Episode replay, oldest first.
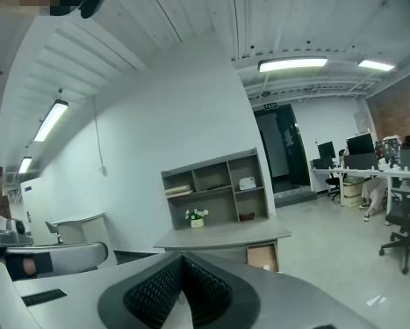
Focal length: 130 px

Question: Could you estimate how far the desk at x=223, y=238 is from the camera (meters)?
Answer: 0.856

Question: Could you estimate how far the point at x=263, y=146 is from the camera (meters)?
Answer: 1.180

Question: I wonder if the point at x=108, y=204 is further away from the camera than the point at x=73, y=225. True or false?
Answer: True.

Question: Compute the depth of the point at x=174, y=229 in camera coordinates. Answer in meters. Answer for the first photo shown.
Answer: 1.168

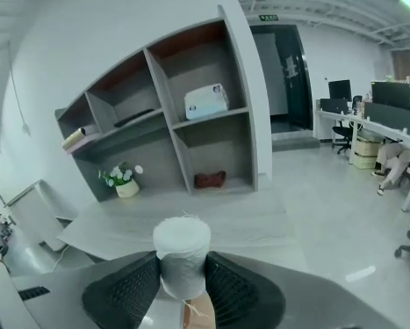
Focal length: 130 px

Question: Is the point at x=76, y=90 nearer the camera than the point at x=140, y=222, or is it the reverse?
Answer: point at x=140, y=222

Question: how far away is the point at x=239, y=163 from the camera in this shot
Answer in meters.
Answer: 0.571

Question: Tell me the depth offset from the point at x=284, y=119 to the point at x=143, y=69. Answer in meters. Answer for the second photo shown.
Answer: -2.887

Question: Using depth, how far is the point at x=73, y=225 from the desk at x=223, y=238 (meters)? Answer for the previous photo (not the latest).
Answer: 1.773

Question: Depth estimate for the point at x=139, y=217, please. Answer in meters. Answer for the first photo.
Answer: 1.368

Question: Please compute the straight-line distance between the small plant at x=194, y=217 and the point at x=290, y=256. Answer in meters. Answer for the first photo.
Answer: 1.211

